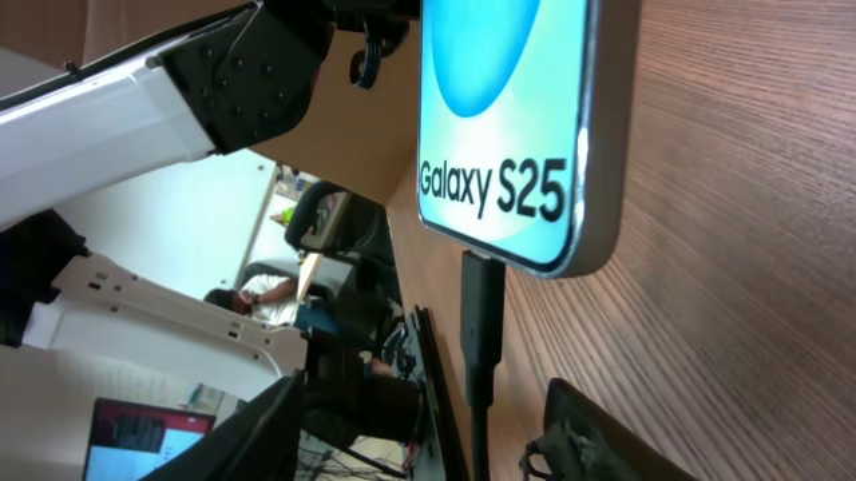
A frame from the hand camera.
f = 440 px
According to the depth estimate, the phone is 0.060 m from the camera.
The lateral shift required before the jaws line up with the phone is 0.015 m right.
